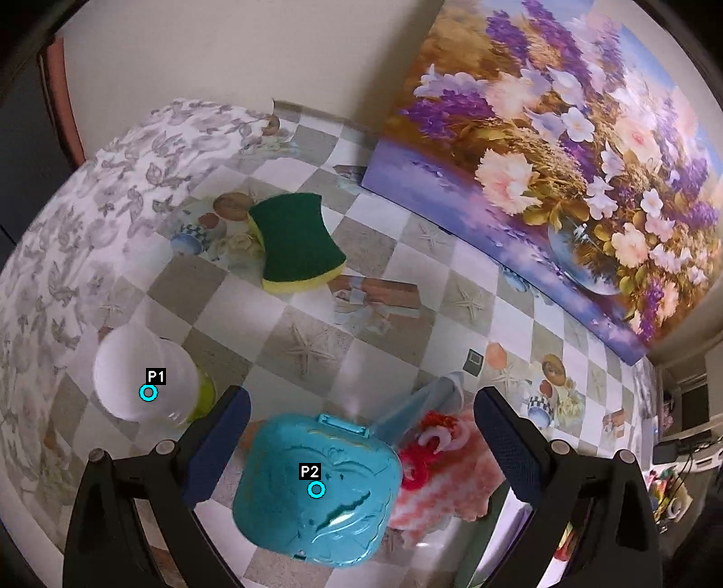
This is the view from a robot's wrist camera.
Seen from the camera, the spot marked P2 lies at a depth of 115 mm.
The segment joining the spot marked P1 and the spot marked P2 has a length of 95 mm.
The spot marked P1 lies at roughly 100 mm from the camera.
